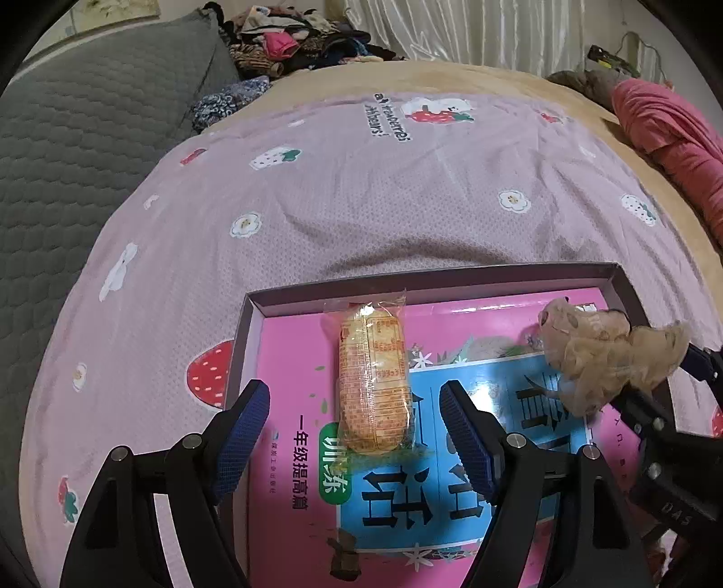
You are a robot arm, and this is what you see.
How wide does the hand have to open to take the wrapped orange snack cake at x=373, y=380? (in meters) 0.038 meters
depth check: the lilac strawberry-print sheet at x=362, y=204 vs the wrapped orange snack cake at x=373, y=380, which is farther The lilac strawberry-print sheet
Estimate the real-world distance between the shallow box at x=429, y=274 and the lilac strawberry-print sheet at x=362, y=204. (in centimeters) 11.2 centimeters
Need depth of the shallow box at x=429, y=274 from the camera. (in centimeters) 17.7 centimeters
